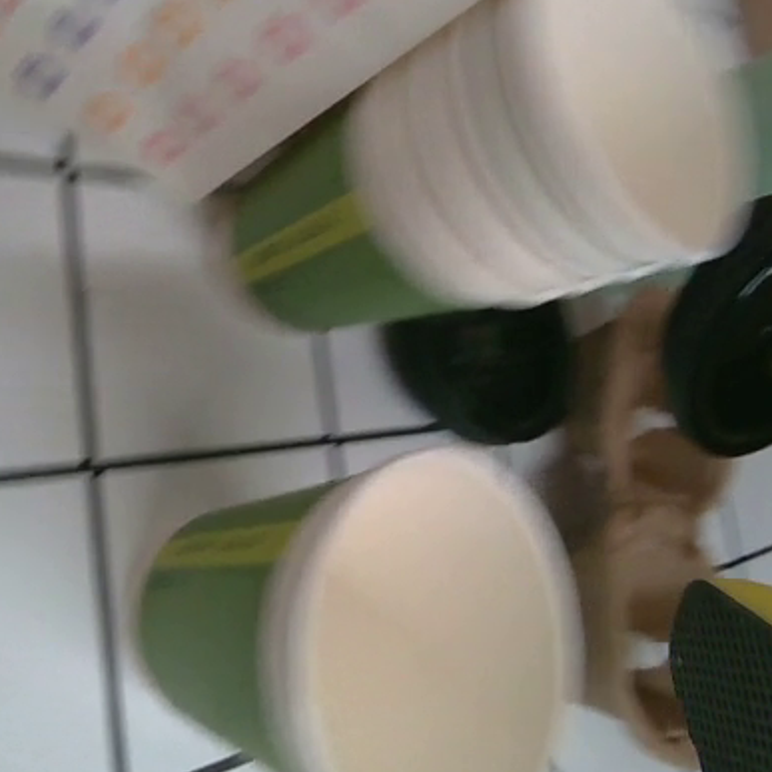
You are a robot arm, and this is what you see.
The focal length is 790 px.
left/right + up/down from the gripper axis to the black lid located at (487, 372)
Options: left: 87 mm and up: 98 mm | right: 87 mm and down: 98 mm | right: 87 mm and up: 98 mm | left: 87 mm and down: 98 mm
right: 87 mm and down: 98 mm
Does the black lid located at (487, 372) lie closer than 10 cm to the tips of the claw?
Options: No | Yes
No
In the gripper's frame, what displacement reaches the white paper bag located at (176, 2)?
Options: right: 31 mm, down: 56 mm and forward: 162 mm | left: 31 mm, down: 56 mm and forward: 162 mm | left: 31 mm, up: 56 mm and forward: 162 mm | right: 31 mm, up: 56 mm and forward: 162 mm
left: 31 mm, up: 56 mm and forward: 162 mm
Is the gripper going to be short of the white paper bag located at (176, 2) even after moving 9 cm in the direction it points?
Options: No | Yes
Yes
